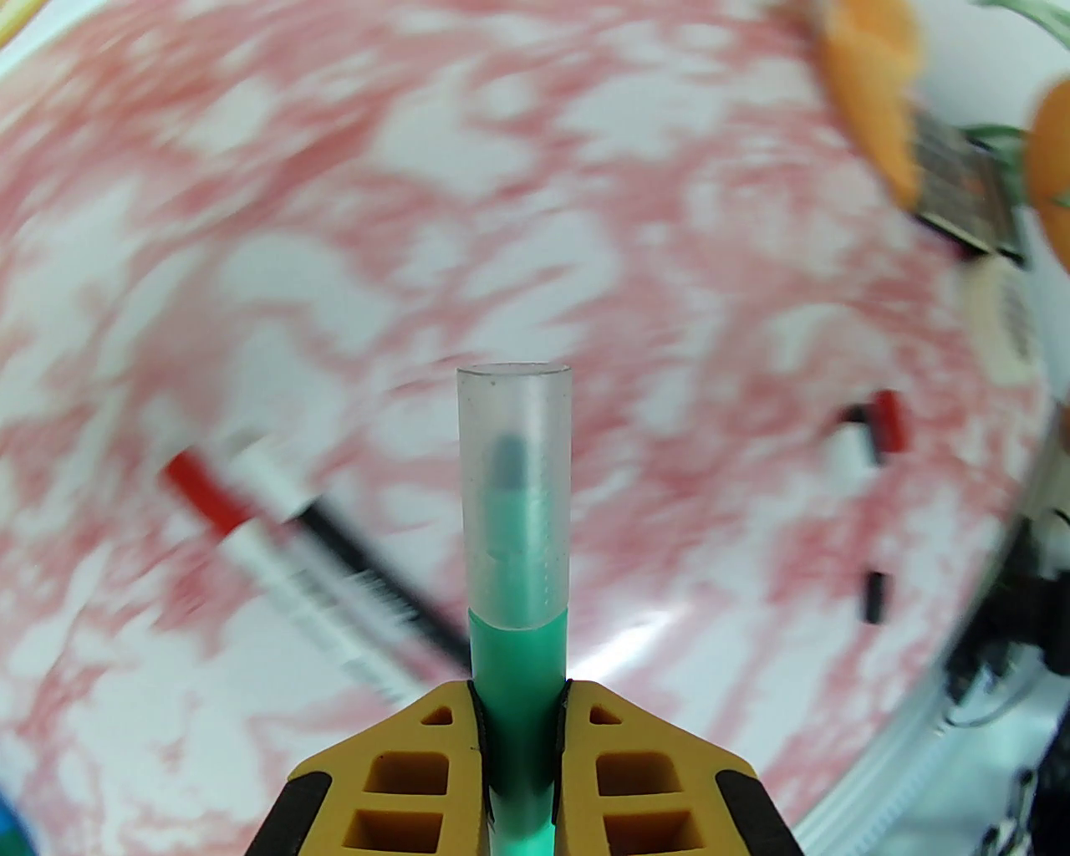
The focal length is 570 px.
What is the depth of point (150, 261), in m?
0.20
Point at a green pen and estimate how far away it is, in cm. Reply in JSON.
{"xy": [514, 408], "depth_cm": 6.9}
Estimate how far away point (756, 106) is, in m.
0.30
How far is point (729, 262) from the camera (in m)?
0.28
